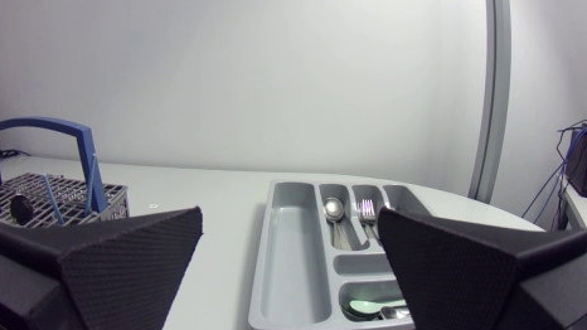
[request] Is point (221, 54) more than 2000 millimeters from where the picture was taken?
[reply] no
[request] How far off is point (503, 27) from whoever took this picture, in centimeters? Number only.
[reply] 49.3
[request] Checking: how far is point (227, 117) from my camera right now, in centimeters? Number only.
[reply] 77.3
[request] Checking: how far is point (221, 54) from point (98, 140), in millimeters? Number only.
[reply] 484
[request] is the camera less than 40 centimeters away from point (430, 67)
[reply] no
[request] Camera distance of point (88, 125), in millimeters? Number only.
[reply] 745
